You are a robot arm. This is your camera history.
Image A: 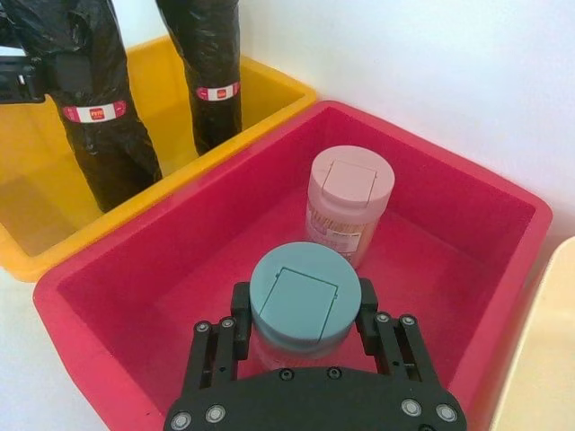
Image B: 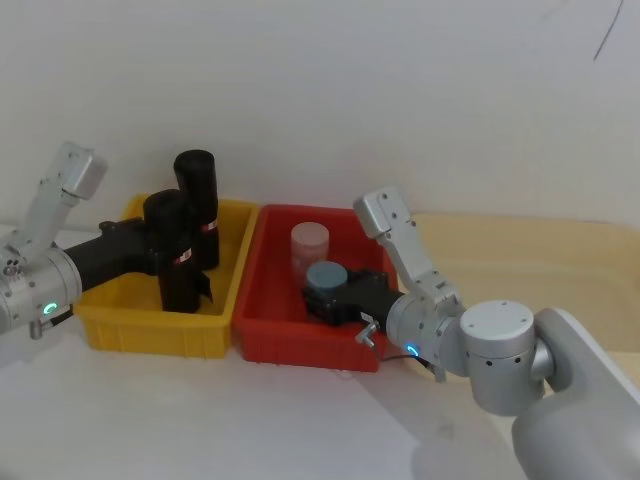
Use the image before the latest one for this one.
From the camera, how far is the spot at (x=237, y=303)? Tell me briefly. Close to 15.2 centimeters.
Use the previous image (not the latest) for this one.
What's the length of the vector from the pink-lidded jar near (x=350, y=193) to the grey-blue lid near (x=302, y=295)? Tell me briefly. I'd say 7.2 centimeters.
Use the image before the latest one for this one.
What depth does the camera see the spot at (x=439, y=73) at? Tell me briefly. 23.0 centimeters from the camera.
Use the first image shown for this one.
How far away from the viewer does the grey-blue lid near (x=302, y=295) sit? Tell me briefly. 15.1 centimeters or so.
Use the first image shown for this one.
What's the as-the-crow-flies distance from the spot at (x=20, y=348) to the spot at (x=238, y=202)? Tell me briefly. roughly 16.1 centimeters
